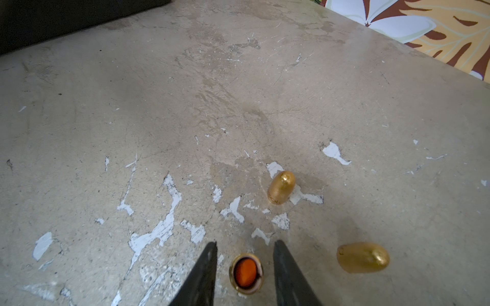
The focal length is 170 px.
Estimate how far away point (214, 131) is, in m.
0.199
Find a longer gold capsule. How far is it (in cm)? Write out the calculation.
Position in the image: (283, 184)
Endpoints: (272, 182), (291, 192)
Apparent size = √((291 − 272)² + (192 − 182)²) = 21 px
Physical size ≈ 1.8 cm
Depth = focal length × physical size ÷ apparent size = 170 × 1.8 ÷ 21 = 14.6 cm
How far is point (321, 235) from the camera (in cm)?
15.0
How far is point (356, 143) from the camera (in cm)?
20.4
